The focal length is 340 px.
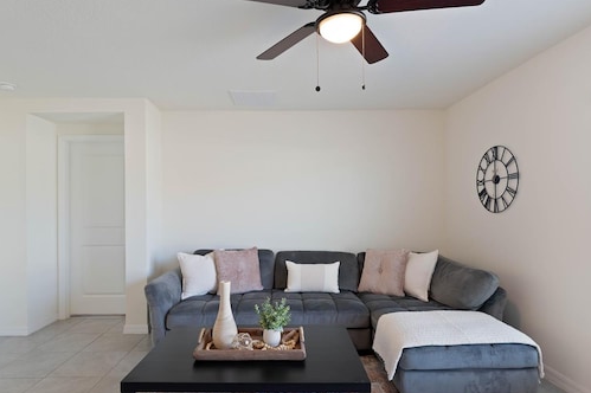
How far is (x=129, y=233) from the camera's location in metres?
3.37

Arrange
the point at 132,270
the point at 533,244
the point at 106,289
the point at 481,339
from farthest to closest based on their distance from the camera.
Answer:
the point at 106,289 → the point at 132,270 → the point at 533,244 → the point at 481,339

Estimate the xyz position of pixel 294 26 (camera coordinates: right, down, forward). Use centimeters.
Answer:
(-1, -105, 215)

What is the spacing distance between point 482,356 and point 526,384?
0.32 m

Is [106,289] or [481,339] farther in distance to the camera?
[106,289]

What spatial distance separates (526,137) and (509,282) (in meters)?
1.18

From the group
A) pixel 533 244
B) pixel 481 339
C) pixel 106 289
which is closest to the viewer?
pixel 481 339

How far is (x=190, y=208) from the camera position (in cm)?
384

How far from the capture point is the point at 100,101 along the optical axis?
342 centimetres

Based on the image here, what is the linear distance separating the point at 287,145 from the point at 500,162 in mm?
2084

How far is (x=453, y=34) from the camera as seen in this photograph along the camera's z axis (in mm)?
2287

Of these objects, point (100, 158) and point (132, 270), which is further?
point (100, 158)

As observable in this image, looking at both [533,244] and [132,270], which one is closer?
[533,244]

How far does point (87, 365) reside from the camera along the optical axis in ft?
8.78

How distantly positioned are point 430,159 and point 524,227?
1.44 meters

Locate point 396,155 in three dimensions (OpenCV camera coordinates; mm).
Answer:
(1144, -464, 4001)

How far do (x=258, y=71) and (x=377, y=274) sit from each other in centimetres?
218

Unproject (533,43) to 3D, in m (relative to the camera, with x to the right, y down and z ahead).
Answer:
(1.62, -1.05, 2.45)

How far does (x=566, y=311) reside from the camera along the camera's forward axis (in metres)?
2.40

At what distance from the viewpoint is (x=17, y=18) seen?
1.97 m

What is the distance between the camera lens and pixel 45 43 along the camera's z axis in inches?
89.1

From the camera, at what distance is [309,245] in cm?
390

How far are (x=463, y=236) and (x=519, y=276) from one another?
2.79ft
